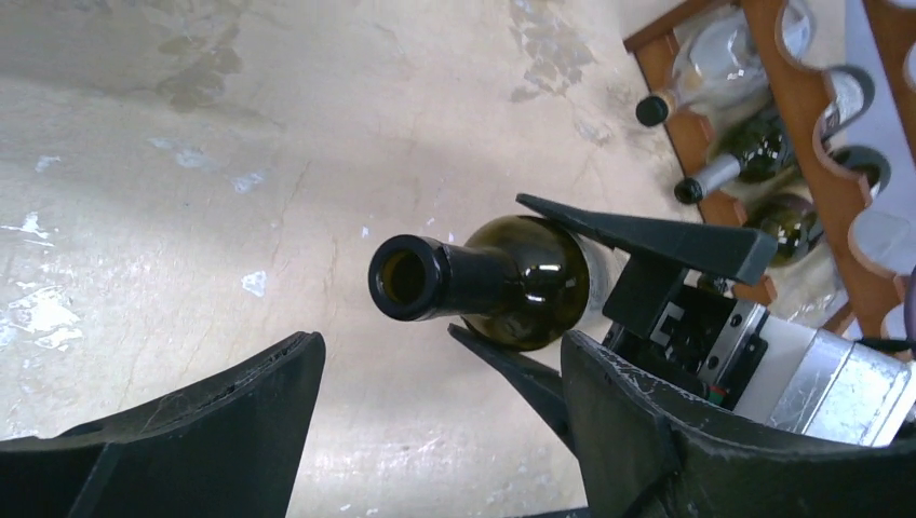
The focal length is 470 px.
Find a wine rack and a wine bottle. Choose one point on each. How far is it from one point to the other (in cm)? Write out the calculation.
Wine rack: at (799, 83), depth ≈ 38.4 cm
Wine bottle: at (523, 281), depth ≈ 21.6 cm
Offset in the image plane ≈ 29.9 cm
Depth offset = 38.4 − 21.6 = 16.8 cm
Distance = √(offset in the image plane² + depth offset²) = √(29.9² + 16.8²) = 34.3 cm
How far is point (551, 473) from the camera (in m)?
0.413
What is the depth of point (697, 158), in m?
0.492
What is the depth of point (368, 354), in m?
0.347
